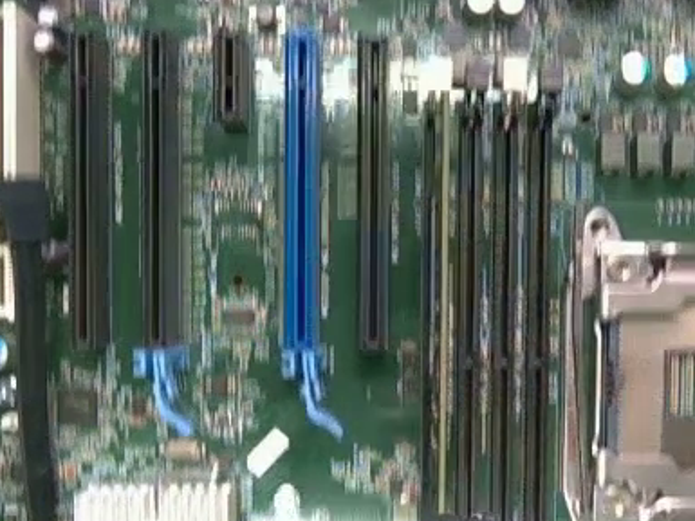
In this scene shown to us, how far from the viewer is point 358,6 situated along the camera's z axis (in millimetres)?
213

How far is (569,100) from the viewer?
208mm

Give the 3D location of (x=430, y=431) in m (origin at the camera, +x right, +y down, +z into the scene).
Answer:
(0.025, 0.051, 0.207)

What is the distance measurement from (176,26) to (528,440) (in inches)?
6.29

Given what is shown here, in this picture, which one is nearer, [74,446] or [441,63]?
[441,63]

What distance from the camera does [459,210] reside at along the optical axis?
20.8 cm

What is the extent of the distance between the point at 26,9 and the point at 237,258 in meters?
0.094

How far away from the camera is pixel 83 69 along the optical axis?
21.2cm

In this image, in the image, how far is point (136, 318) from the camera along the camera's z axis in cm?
21.5

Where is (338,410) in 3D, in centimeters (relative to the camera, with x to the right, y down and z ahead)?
(-0.2, 4.4, 21.0)

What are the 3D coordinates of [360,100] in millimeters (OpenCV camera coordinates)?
(4, -46, 209)

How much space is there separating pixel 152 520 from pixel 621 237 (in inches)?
6.28

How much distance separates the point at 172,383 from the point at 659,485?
0.478ft

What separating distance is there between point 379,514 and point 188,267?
0.304 ft

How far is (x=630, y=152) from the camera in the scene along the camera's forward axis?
0.205 metres

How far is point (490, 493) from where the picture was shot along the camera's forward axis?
204 millimetres

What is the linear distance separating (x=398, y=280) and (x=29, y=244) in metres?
0.101

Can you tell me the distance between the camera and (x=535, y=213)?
0.676 feet

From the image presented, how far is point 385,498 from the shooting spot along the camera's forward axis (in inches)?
8.20
